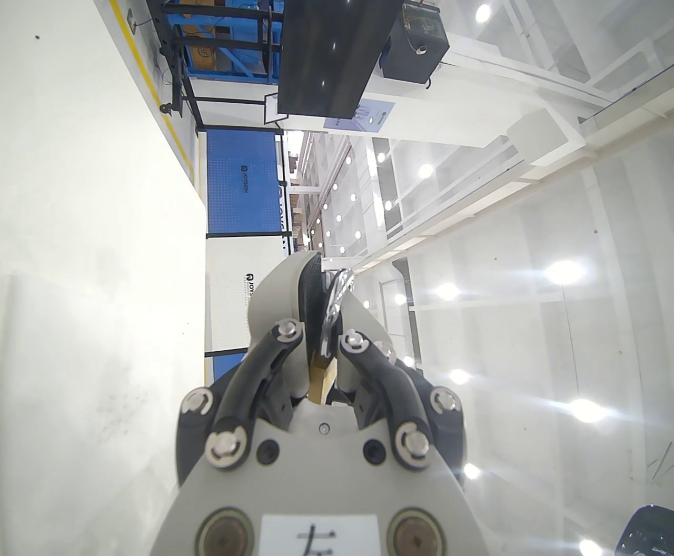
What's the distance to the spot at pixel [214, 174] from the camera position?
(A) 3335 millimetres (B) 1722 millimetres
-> (A)
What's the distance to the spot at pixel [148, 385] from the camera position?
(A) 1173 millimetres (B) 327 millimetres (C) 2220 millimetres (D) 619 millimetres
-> (B)
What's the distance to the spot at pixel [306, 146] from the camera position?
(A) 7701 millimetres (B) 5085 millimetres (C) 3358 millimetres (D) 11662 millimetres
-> (A)
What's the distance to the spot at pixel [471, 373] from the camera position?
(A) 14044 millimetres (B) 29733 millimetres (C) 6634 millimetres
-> (C)
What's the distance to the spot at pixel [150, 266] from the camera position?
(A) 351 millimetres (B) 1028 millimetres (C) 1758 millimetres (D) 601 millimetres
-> (A)
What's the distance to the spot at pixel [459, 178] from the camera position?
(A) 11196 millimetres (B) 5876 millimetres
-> (B)
